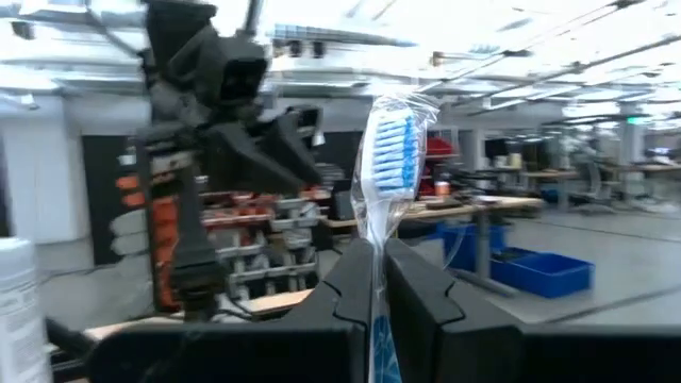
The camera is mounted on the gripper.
(1) Taking the surface at 372,261 as the closer one, how much farther is the surface at 385,73? A rough figure will do.
Solution: 484 centimetres.
(2) How far does the wrapped blue toothbrush at 393,150 sit from the surface at 652,250? A rough figure will do.
Solution: 463 centimetres.
(3) Tell me the distance from the viewpoint to the surface at 460,19. A rough figure will do.
Solution: 407 centimetres.
(4) is the camera less than 20 centimetres away from the wrapped blue toothbrush at 393,150
True or false?
Solution: True.
(5) I'm trying to tell which is farther from the camera, the surface at 652,250 or the surface at 325,205.
Solution: The surface at 652,250.
(6) If I'm looking through this camera, how far away is the surface at 306,18? A rough figure will do.
Solution: 377 centimetres.
(7) Give the depth of the surface at 529,267 relative to the camera. A rough figure will do.
Solution: 270 centimetres.
(8) Please determine how far apart the surface at 372,261 and the surface at 325,205 are. A rough figure will do.
Solution: 216 centimetres.
